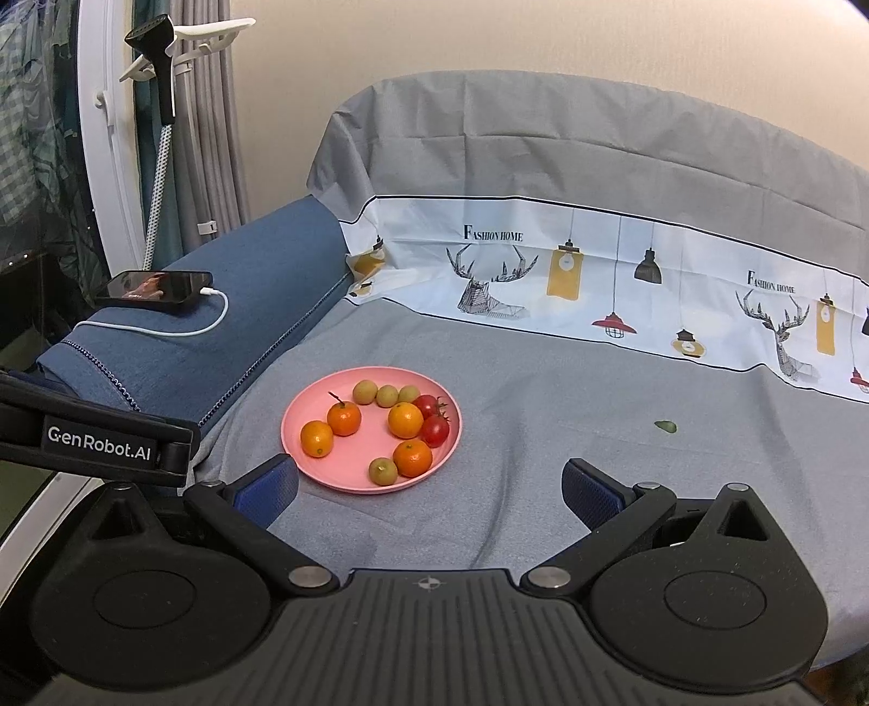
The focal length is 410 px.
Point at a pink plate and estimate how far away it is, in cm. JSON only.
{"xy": [342, 469], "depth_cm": 40.2}
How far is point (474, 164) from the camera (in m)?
0.70
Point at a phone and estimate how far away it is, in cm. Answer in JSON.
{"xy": [173, 290], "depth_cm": 39.0}
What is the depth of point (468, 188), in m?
0.73
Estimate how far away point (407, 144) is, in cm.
71.2
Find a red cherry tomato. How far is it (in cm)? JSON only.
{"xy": [435, 427], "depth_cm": 42.9}
